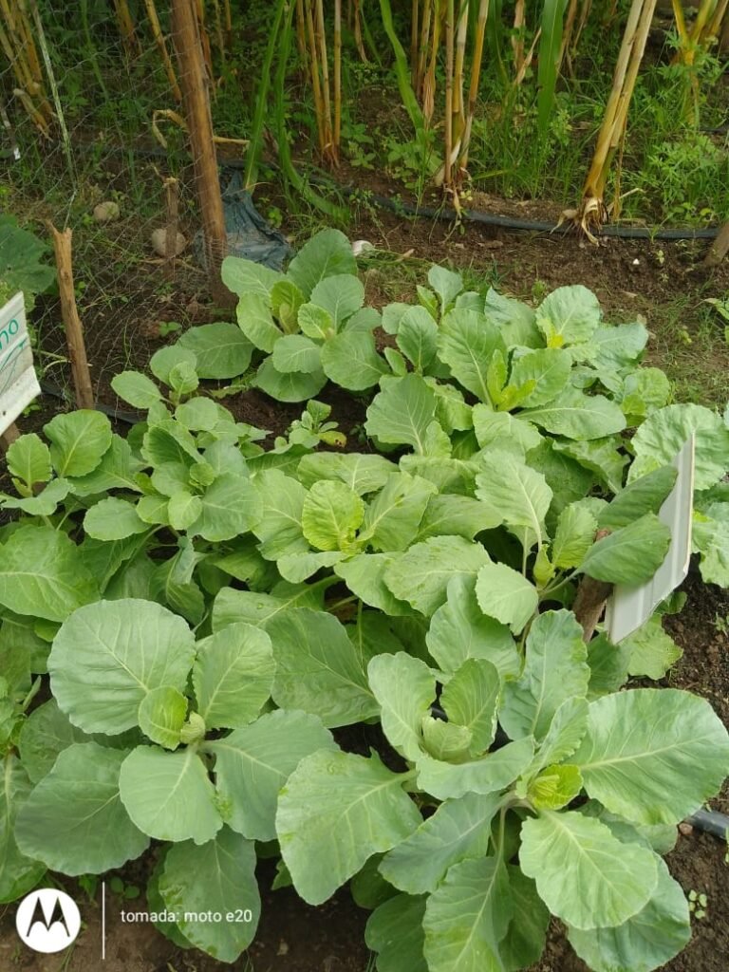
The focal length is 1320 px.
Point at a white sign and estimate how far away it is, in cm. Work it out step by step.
Location: (674, 563)
Edge pixels: (615, 643), (695, 437)
Size in pixels = √((695 − 615)² + (643 − 437)²) = 221 px
Physical size ≈ 31.0 cm
Depth = focal length × physical size ÷ size in pixels = 1320 × 31.0 ÷ 221 = 185.2 cm
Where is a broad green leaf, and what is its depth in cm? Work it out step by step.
Location: (327, 813)
Edge pixels: (291, 876), (383, 765)
Size in pixels = √((383 − 291)² + (876 − 765)²) = 144 px
Physical size ≈ 19.0 cm
Depth = focal length × physical size ÷ size in pixels = 1320 × 19.0 ÷ 144 = 174.2 cm
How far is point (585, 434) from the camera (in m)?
2.337
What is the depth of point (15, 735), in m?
1.954
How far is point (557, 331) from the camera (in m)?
2.495
